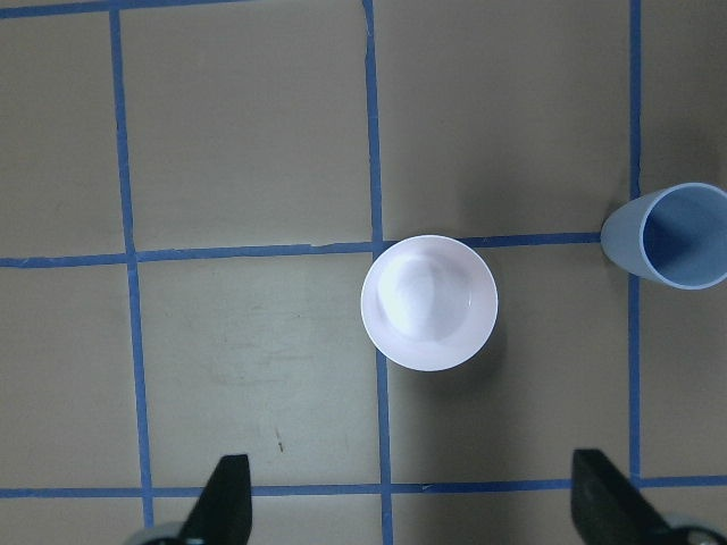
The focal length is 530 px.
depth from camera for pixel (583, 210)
It's about 0.490 m away.

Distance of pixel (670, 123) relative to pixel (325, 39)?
Roughly 0.327 m in a straight line.

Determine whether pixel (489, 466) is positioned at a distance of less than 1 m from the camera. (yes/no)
yes

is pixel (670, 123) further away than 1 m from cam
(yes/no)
no

